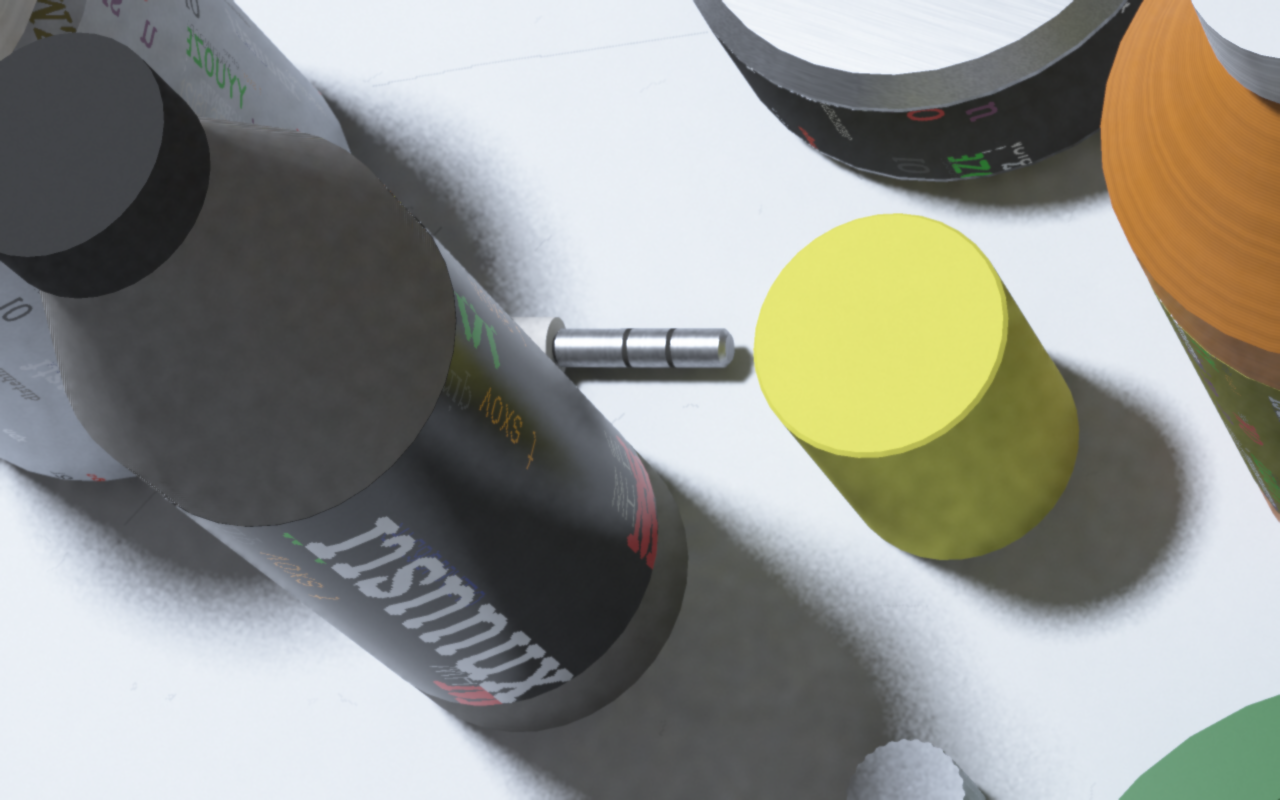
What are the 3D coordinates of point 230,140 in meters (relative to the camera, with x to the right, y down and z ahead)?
(-0.052, -0.033, 0.462)

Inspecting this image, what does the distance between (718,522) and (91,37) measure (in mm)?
168

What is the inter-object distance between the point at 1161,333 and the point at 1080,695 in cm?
5.9

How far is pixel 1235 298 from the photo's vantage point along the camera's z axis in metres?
0.45

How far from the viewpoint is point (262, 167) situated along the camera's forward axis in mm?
463

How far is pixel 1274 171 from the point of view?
17.10 inches

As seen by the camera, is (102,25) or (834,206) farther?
(834,206)

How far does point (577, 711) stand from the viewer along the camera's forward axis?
0.57m

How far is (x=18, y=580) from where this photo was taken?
0.62 m

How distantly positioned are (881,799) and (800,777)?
2.5 cm

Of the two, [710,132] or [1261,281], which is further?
[710,132]

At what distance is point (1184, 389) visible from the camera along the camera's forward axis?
56.1 centimetres

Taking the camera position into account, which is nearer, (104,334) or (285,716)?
(104,334)

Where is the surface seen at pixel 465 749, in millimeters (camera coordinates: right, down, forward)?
(-28, 56, 579)

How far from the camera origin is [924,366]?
1.721 ft

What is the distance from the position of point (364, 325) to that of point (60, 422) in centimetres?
13.3

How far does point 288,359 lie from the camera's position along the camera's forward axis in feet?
1.52
